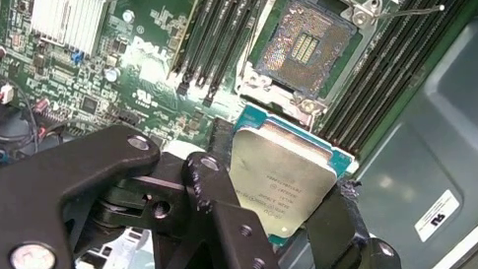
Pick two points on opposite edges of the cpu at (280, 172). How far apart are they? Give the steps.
Real span ~ 4.2 cm
Endpoints: (233, 137), (320, 203)
Span in pixels = sqrt((320 - 233)**2 + (203 - 137)**2) = 109 px
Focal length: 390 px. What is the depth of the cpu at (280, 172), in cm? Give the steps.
Depth = focal length * real span / span in pixels = 390 * 4.2 / 109 = 15.0 cm
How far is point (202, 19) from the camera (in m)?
0.270
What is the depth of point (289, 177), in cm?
14.5
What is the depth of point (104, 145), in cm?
9.6
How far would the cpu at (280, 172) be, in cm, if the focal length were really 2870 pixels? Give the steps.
Depth = focal length * real span / span in pixels = 2870 * 4.2 / 109 = 110.6 cm
